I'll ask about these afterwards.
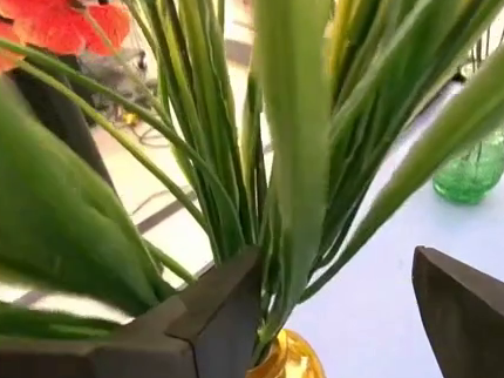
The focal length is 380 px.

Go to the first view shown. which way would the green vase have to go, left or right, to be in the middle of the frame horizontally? left
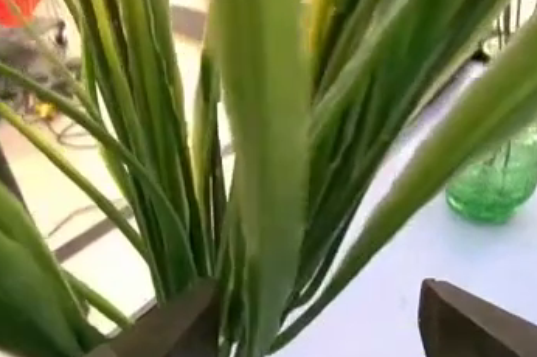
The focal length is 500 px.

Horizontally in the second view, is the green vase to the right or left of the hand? right
